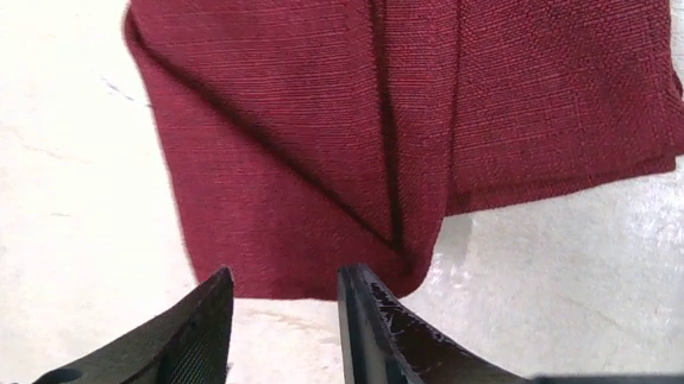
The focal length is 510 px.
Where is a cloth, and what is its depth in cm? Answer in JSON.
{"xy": [402, 51], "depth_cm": 14.9}
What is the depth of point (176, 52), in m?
0.166
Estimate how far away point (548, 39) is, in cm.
14.1
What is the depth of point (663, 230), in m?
0.149
